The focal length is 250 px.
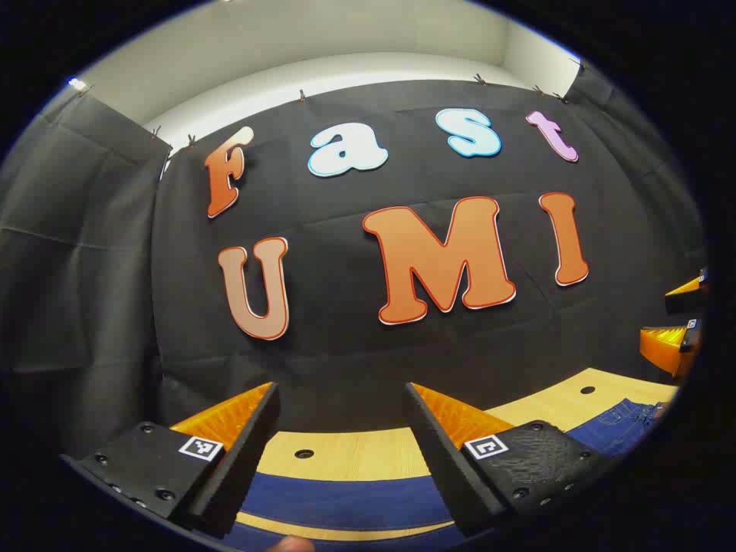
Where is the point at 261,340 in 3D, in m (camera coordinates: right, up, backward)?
(-0.327, -0.229, -0.681)

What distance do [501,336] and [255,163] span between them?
3.492 feet

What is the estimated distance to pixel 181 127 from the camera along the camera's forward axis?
0.905m

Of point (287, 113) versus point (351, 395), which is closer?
point (351, 395)

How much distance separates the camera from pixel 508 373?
630 millimetres

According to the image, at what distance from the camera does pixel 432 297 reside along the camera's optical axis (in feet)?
2.100

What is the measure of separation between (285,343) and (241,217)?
0.500m

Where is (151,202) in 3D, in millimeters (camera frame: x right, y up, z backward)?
(-1006, 417, -771)

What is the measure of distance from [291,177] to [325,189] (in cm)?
14.2

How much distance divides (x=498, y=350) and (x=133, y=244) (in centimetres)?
140.4

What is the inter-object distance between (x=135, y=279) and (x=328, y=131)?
0.976 m

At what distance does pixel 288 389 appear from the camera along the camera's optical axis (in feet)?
2.159

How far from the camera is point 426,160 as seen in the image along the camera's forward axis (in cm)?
69.3

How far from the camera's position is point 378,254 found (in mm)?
659

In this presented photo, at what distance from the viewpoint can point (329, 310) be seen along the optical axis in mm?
652

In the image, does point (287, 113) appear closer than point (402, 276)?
No

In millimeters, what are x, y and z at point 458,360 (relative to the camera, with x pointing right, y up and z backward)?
(273, -279, -653)

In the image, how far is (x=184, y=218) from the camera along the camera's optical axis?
2.463ft

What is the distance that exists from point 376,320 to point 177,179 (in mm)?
1115

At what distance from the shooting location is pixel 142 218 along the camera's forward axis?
2.318 feet
